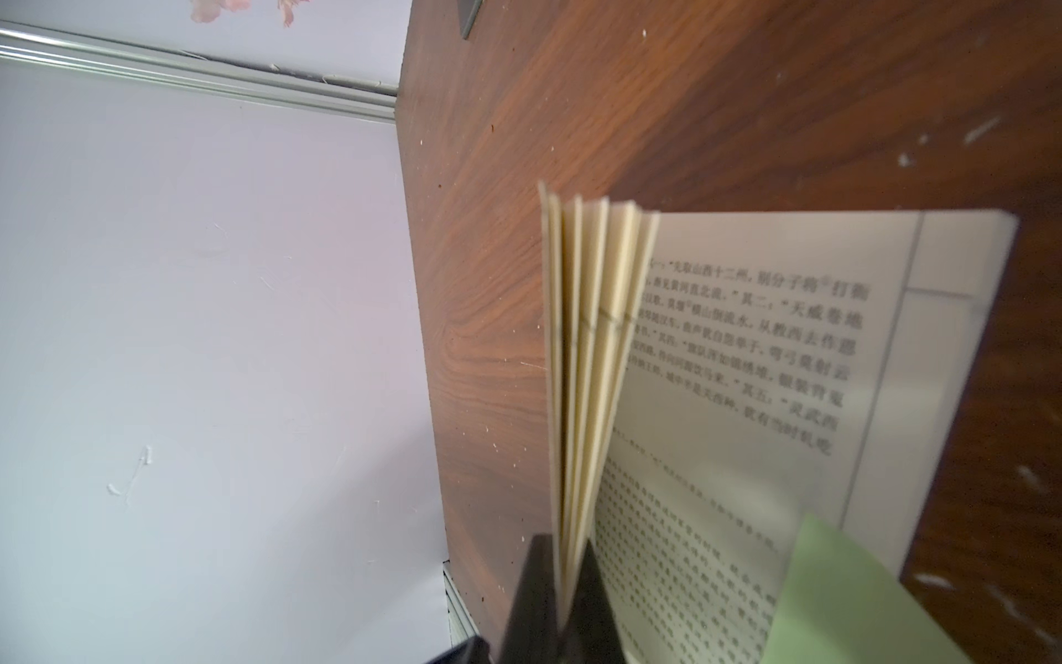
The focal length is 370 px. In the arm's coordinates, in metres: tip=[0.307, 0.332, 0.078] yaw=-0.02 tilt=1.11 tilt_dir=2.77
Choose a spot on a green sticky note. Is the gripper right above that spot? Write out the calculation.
Green sticky note: pixel (851, 603)
Going straight down, the gripper lands at: (720, 487)
Gap right in the image ≈ 0.036 m
Gap up in the image ≈ -0.012 m
Image right, in the arm's axes = (cos(yaw), sin(yaw)) = (cos(-0.02), sin(-0.02)) = (1.000, -0.020)
Image up, in the arm's axes = (-sin(yaw), cos(yaw)) = (0.020, 1.000)
Move = gap right × image right + gap up × image up = 0.036 × (1.000, -0.020) + (-0.012) × (0.020, 1.000) = (0.036, -0.013) m
New position = tip + move = (0.307, 0.332) + (0.036, -0.013) = (0.343, 0.319) m
Length of the move = √(0.036² + (-0.013)²) = 0.038 m
Lined up (within 0.02 m)? 0.038 ≥ 0.02, so no
